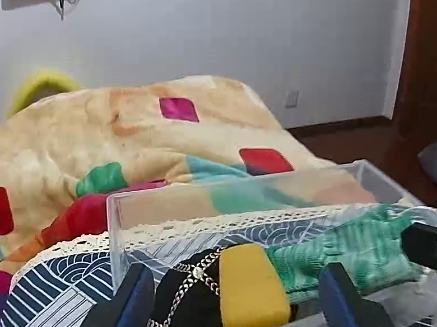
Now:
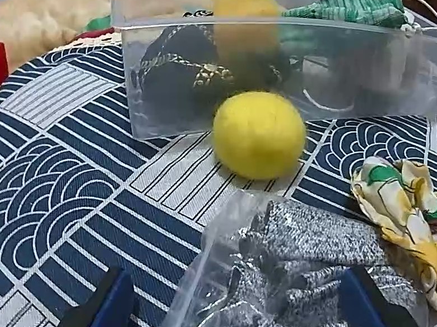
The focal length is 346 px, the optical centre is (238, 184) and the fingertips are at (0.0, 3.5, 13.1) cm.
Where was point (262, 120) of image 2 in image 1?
out of view
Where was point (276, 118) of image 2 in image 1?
out of view
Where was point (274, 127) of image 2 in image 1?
out of view
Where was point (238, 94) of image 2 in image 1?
out of view
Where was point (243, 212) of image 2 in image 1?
out of view
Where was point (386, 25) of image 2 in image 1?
[397, 284]
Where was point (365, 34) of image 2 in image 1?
[374, 305]
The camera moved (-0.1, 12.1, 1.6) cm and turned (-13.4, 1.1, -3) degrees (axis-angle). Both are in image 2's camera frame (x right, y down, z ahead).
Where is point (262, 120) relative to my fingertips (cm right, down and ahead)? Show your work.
Same point in image 1: out of view, so can't triangulate
Depth by eye ≈ 16.3 cm
Right of the camera = (x − centre x) × depth ÷ focal length = (262 − 238) × 16.3 ÷ 346 = 1.1 cm
Down from the camera = (y − centre y) × depth ÷ focal length = (120 − 184) × 16.3 ÷ 346 = -3.0 cm
From the fingertips = (right, down, depth) − fingertips = (1.1, -3.0, 16.3) − (0.0, 3.5, 13.1) = (1.1, -6.5, 3.2) cm
Would closing now pinch that exact spot? no
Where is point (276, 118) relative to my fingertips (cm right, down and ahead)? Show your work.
Same point in image 1: out of view, so can't triangulate
Depth by eye ≈ 16.5 cm
Right of the camera = (x − centre x) × depth ÷ focal length = (276 − 238) × 16.5 ÷ 346 = 1.8 cm
Down from the camera = (y − centre y) × depth ÷ focal length = (118 − 184) × 16.5 ÷ 346 = -3.1 cm
From the fingertips = (right, down, depth) − fingertips = (1.8, -3.1, 16.5) − (0.0, 3.5, 13.1) = (1.8, -6.6, 3.4) cm
Would closing now pinch that exact spot? no
